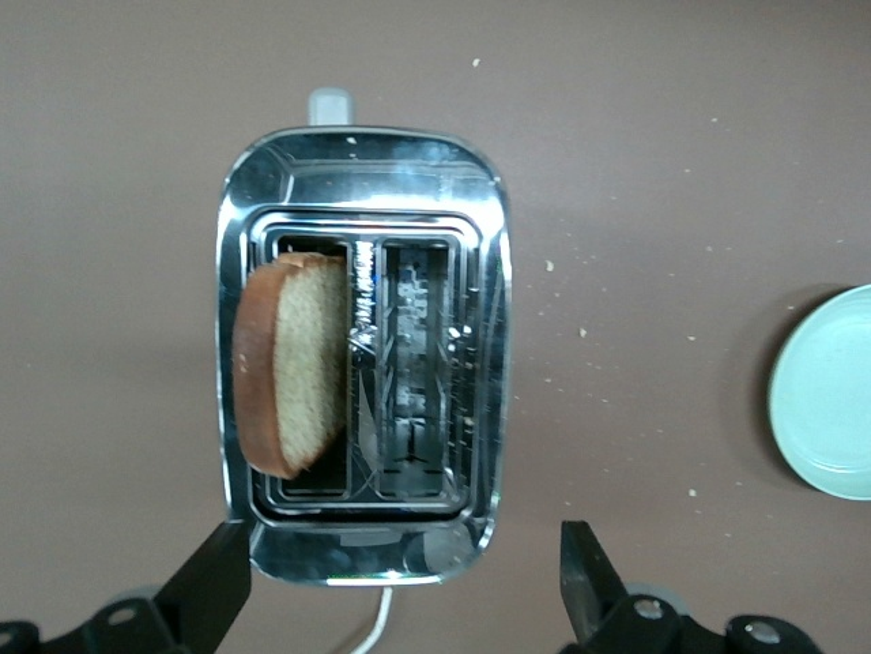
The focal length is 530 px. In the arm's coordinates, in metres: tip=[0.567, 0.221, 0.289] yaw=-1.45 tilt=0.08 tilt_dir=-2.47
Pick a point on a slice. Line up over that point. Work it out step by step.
Slice: pixel (291, 316)
Going straight down, the gripper lands at: (412, 412)
Offset right in the image ~ -0.052 m
Offset up in the image ~ 0.058 m
Image right, in the arm's axes = (cos(yaw), sin(yaw)) = (cos(-1.45), sin(-1.45)) = (0.121, -0.993)
Image up, in the arm's axes = (-sin(yaw), cos(yaw)) = (0.993, 0.121)
Move = offset right * image right + offset up * image up = -0.052 * (0.121, -0.993) + 0.058 * (0.993, 0.121) = (0.051, 0.059) m
Goal = tip + move = (0.567, 0.221) + (0.051, 0.059) = (0.618, 0.280) m
Distance to move = sqrt(0.051**2 + 0.059**2) = 0.078 m
Already lined up (within 0.02 m)? 0.078 >= 0.02, so no
